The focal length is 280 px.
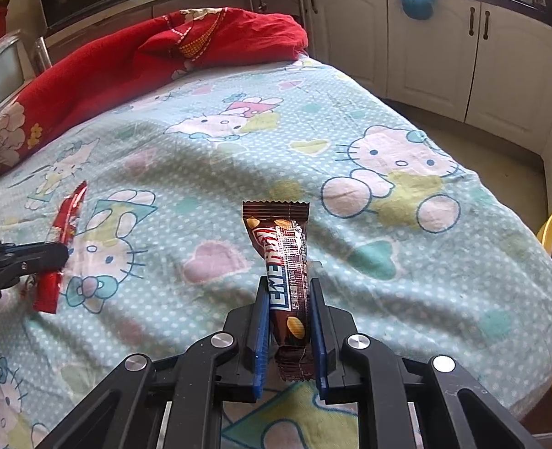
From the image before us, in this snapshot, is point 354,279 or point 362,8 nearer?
point 354,279

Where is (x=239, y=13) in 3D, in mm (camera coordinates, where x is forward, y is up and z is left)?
(380, 361, 68)

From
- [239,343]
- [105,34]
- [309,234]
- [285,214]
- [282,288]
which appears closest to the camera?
[239,343]

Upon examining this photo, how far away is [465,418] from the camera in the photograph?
4.3cm

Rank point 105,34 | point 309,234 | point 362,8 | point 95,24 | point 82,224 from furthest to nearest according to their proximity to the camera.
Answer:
point 362,8 > point 105,34 > point 95,24 > point 82,224 > point 309,234

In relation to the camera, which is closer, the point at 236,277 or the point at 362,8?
the point at 236,277

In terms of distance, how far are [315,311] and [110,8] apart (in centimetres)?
93.6

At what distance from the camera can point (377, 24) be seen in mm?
970

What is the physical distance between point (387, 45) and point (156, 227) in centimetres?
130.6

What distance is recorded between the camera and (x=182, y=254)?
0.164m

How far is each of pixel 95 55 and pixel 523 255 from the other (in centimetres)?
57.8

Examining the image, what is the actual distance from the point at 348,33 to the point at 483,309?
1.398 m

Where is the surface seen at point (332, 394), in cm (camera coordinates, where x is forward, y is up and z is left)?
(6.5, -4.6, -1.5)

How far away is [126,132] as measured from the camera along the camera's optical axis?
266mm

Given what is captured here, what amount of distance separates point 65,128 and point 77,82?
8.1 cm

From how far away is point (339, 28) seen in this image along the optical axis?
1104mm

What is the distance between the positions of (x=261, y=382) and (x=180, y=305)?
8.5 cm

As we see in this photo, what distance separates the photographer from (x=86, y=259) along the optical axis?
0.172 metres

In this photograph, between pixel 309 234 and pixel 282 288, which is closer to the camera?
pixel 282 288

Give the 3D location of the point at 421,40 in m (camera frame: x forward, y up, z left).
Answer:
(0.894, 0.787, -0.614)

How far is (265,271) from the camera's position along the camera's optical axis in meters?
0.149

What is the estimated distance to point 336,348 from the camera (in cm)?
7.8

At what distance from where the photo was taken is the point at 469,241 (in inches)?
5.39
